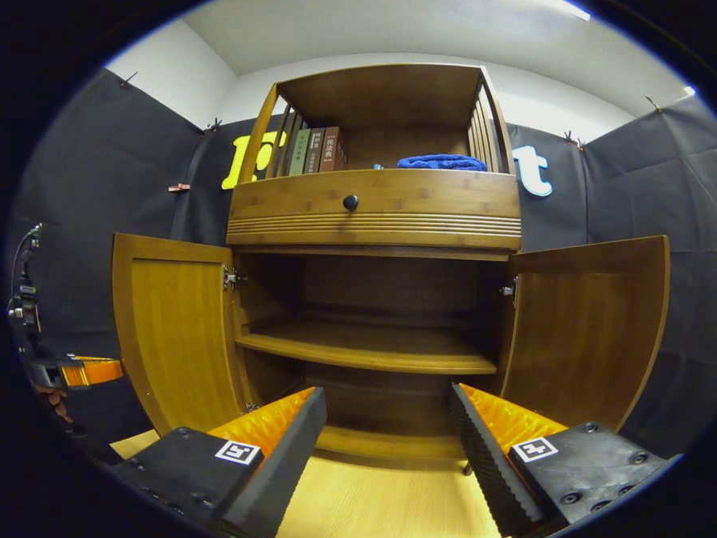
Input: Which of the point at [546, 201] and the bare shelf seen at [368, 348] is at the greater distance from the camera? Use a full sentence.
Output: In terms of distance to the camera, between the point at [546, 201] and the bare shelf seen at [368, 348] the larger belongs to the point at [546, 201].
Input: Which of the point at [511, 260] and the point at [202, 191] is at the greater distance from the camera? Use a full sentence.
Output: In terms of distance to the camera, between the point at [511, 260] and the point at [202, 191] the larger belongs to the point at [202, 191].
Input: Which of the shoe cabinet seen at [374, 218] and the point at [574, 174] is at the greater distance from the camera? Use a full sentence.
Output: In terms of distance to the camera, between the shoe cabinet seen at [374, 218] and the point at [574, 174] the larger belongs to the point at [574, 174].
